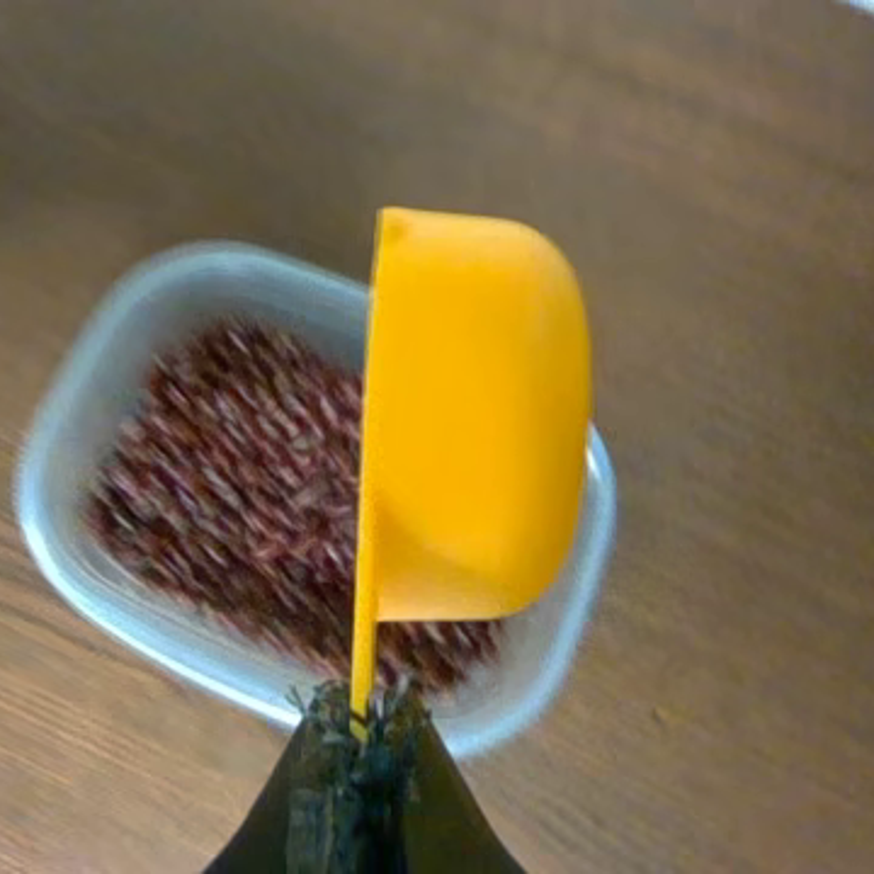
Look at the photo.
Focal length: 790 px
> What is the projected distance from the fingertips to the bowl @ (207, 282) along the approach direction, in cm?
16.1 cm
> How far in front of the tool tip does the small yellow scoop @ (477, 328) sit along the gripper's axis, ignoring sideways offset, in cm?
2.5 cm
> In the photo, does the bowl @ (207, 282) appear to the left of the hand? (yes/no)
Yes
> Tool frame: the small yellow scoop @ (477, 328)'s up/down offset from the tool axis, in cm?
4.2 cm up
